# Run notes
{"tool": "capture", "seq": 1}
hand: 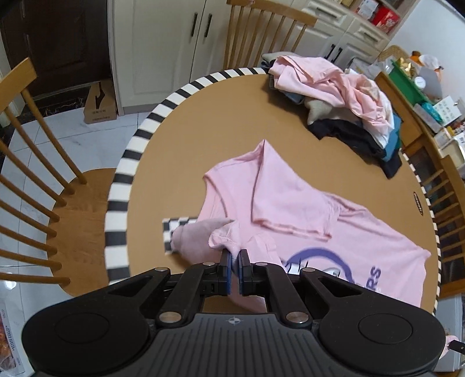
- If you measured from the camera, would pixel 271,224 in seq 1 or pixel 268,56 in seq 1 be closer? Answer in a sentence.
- It's pixel 271,224 in seq 1.
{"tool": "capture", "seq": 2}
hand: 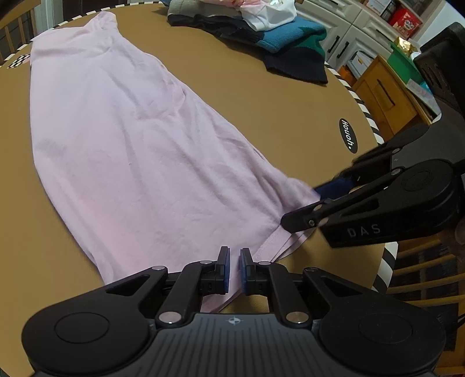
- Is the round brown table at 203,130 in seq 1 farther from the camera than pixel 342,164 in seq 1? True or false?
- false
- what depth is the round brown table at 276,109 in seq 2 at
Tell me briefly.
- Roughly 28 cm from the viewpoint.
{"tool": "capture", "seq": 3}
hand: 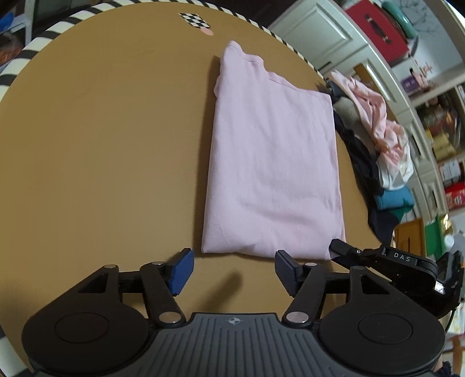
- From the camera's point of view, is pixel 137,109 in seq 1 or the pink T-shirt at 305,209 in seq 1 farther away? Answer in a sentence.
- That would be pixel 137,109 in seq 1.
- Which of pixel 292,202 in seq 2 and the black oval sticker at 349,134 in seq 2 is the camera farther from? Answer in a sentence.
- The farther one is the black oval sticker at 349,134 in seq 2.
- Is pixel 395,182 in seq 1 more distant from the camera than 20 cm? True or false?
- true
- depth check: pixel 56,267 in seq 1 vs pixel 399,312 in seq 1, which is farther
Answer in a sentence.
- Pixel 56,267 in seq 1 is the more distant one.
